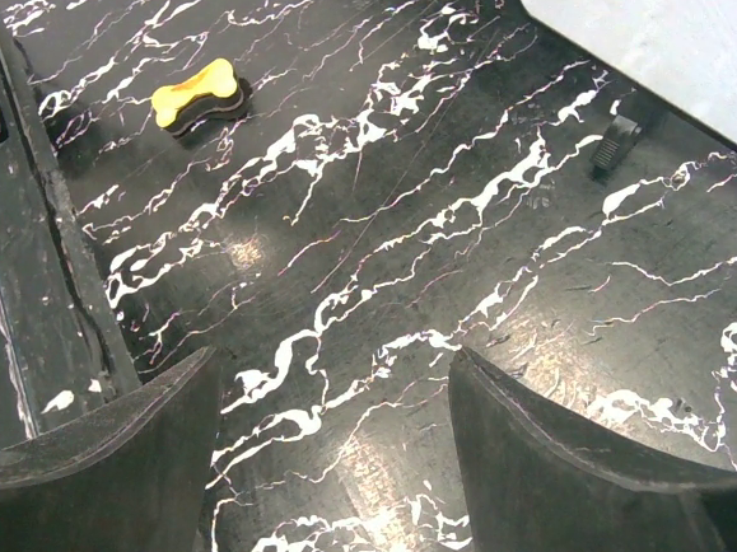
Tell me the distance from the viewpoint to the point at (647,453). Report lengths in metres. I'd say 0.082 metres.
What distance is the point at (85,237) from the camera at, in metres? 0.452 metres from the camera.
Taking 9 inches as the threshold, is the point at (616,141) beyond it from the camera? yep
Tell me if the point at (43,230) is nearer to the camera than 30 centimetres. nope
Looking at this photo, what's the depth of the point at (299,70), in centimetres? Its depth is about 44.4 centimetres.
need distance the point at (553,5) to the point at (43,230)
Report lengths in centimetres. That's roughly 43.3 centimetres.
